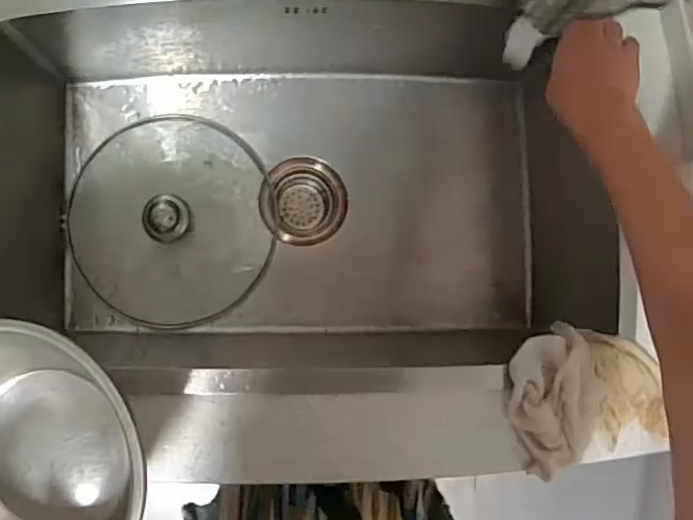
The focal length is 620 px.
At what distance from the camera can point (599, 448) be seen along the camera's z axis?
23.65 inches

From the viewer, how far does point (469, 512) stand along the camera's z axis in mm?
1421

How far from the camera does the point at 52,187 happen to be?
722 mm

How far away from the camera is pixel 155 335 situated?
76.0cm

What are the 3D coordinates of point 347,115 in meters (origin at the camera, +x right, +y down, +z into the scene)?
(0.006, -0.202, 0.862)

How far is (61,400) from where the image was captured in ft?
1.70

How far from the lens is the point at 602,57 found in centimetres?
47.2

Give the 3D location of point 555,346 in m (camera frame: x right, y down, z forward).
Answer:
(0.212, 0.082, 0.595)

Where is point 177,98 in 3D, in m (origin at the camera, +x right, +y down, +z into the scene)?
(-0.211, -0.211, 0.766)

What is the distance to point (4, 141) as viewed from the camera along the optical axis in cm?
70.8

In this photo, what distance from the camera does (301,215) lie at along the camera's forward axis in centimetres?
84.2

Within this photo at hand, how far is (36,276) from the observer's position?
69.5 centimetres
